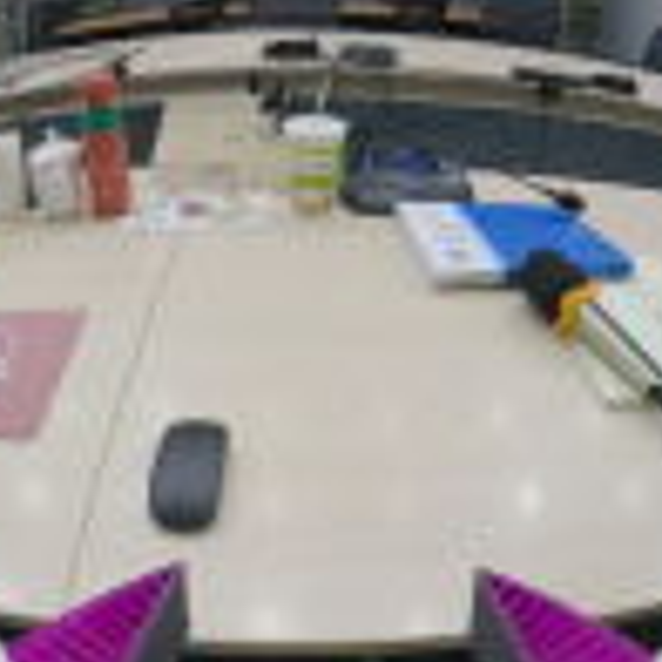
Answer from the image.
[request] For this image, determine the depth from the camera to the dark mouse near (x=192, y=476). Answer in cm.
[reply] The depth is 43.6cm.
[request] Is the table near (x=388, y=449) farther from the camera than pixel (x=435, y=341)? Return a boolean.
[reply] False
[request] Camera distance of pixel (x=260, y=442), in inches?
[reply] 19.8in from the camera.
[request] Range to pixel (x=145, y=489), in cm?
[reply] Depth: 45.6cm.
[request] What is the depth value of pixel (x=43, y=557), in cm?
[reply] The depth is 39.3cm.
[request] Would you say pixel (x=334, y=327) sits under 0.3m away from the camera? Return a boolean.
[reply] False
